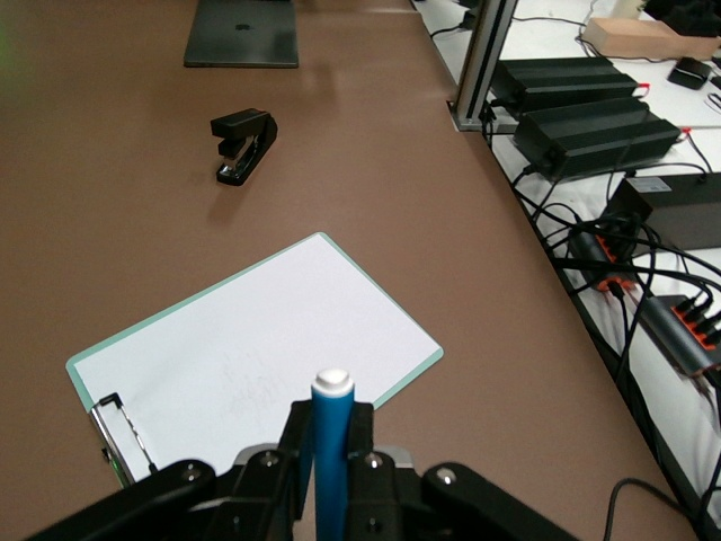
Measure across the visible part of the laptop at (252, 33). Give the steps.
True size ≈ 21.3 cm
Opposite edges: (189, 33), (295, 33)
Apparent size = 295 - 189 = 106 px
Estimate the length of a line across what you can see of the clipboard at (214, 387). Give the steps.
True size ≈ 30.7 cm
Opposite edges: (104, 443), (390, 298)
Apparent size = sqrt((390 - 104)^2 + (443 - 298)^2) = 321 px
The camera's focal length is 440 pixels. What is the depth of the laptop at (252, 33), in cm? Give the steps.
Distance = focal length * true size / apparent size = 440 * 21.3 / 106 = 88.4 cm
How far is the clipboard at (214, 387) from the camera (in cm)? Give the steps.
Distance = focal length * true size / apparent size = 440 * 30.7 / 321 = 42.1 cm
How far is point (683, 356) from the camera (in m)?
0.476
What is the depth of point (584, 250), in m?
0.561
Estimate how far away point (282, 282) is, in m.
0.503
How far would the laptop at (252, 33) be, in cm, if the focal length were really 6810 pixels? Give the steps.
Distance = focal length * true size / apparent size = 6810 * 21.3 / 106 = 1368.4 cm
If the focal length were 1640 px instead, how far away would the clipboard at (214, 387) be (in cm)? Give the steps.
Distance = focal length * true size / apparent size = 1640 * 30.7 / 321 = 156.8 cm
